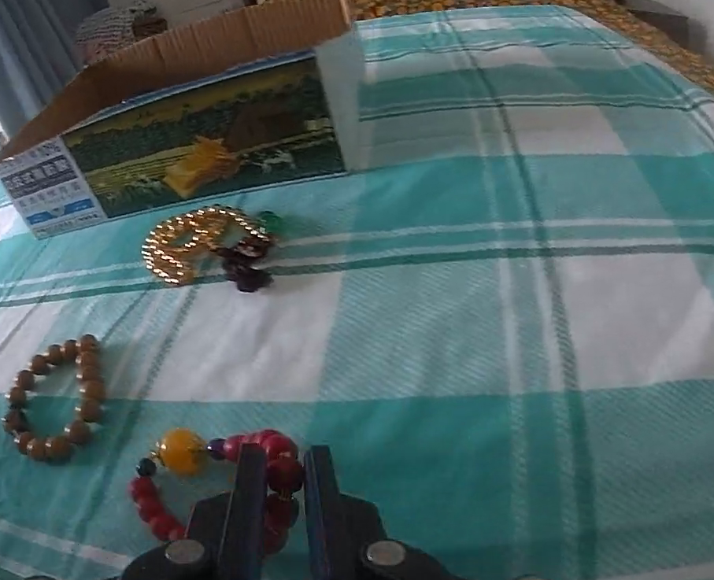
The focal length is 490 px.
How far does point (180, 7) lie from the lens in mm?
2197

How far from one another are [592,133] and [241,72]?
233 mm

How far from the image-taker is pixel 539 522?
5.11 inches

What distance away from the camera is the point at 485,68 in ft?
1.36

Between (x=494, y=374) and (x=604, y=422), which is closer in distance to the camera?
(x=604, y=422)

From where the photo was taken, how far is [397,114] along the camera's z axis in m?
0.36

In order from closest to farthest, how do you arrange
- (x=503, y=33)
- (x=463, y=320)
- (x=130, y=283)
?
1. (x=463, y=320)
2. (x=130, y=283)
3. (x=503, y=33)

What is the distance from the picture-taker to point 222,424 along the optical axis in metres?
0.18

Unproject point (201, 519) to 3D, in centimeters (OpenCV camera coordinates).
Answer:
(-2.9, 4.3, 8.1)

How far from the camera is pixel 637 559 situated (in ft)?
0.37

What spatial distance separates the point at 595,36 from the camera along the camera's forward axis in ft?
1.54

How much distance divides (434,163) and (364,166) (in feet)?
0.15

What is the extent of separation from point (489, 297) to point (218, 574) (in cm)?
16.5

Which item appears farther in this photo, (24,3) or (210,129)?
(24,3)

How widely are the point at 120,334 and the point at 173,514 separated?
118mm

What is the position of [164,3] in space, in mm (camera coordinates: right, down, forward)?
(-979, -1613, 2179)

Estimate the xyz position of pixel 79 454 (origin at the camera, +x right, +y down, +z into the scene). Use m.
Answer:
(-0.119, 0.071, 0.176)

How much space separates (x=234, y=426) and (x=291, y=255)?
0.10 meters

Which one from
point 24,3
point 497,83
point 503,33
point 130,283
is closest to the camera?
point 130,283

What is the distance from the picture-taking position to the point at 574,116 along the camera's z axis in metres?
0.32

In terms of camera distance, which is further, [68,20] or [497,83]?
[68,20]

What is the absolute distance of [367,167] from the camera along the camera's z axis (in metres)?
0.31

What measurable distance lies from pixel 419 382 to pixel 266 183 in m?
0.19
